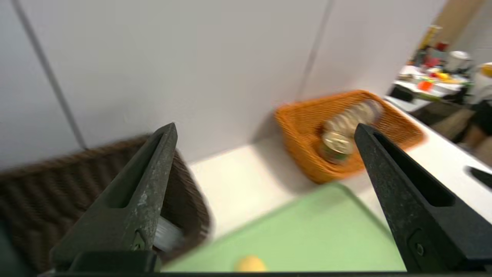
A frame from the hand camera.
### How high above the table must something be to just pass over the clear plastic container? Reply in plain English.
Measured up from the table, the highest point of the clear plastic container is at 3.1 in.

